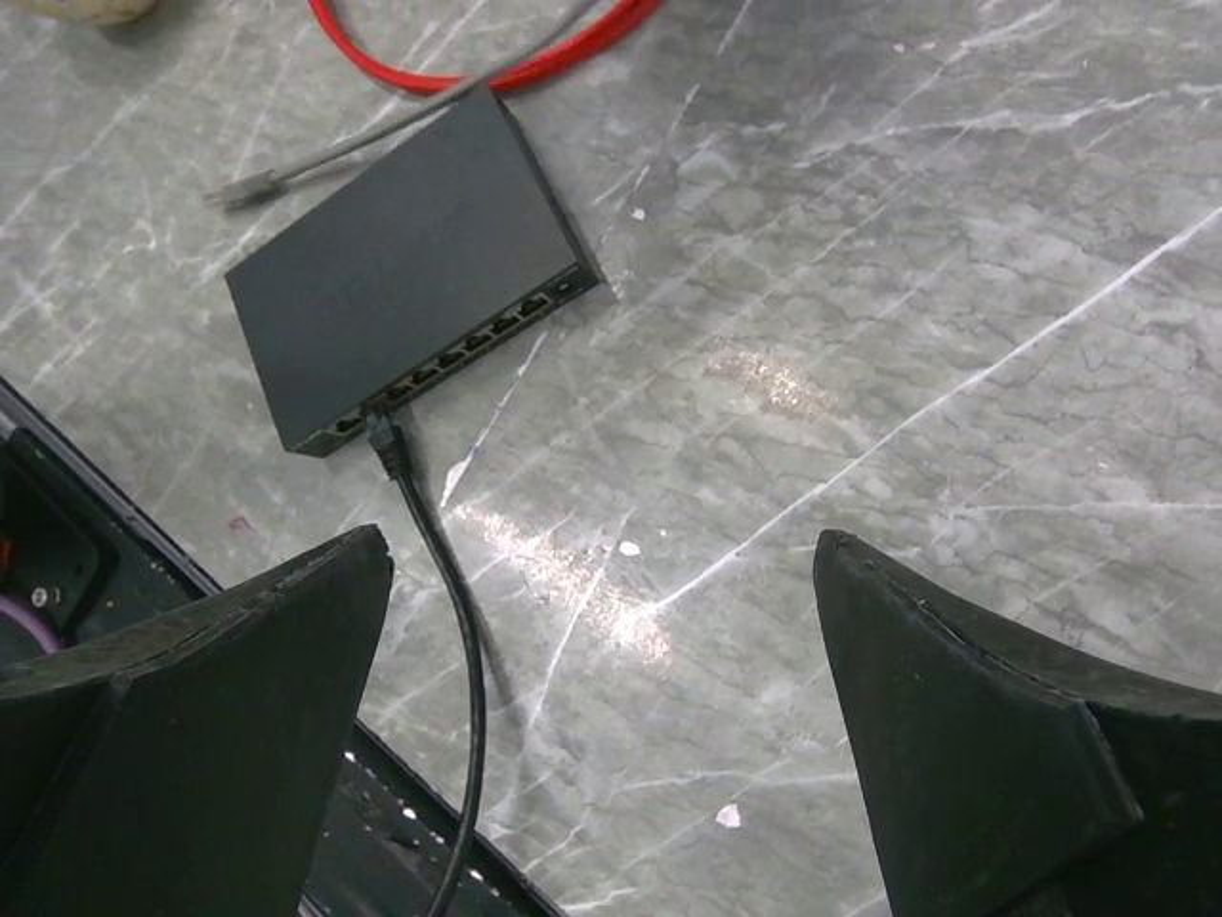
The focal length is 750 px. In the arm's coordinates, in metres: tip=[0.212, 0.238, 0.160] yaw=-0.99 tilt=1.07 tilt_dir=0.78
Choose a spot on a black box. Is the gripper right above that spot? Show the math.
Black box: pixel (447, 247)
Spot straight below the gripper: (748, 563)
Error right in the picture: about -0.120 m
Error up in the picture: about 0.134 m
Picture right, in the arm's axes = (cos(yaw), sin(yaw)) = (cos(-0.99), sin(-0.99)) = (0.549, -0.836)
Picture up, in the arm's axes = (-sin(yaw), cos(yaw)) = (0.836, 0.549)
Move = error right * picture right + error up * picture up = -0.120 * (0.549, -0.836) + 0.134 * (0.836, 0.549) = (0.046, 0.174) m
New position = tip + move = (0.212, 0.238) + (0.046, 0.174) = (0.258, 0.412) m
Length of the move = sqrt(0.046^2 + 0.174^2) = 0.180 m
Lined up (within 0.02 m)? 0.180 >= 0.02, so no
